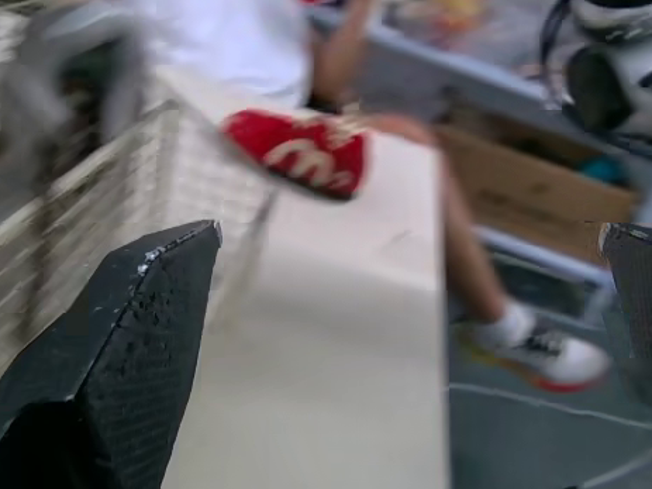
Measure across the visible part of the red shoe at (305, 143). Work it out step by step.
Physical size ~ 15.7 cm
Edges: (235, 112), (364, 170)
Size in the image = sqrt((364 - 235)**2 + (170 - 112)**2) = 141 px
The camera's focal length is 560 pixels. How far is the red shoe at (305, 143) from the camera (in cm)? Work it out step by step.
Depth = focal length * physical size / size in the image = 560 * 15.7 / 141 = 62.4 cm
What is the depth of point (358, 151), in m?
0.587
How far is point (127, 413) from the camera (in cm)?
6.5
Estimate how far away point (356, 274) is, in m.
0.489
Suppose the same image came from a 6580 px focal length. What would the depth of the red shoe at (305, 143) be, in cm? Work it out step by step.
Depth = focal length * physical size / size in the image = 6580 * 15.7 / 141 = 732.7 cm
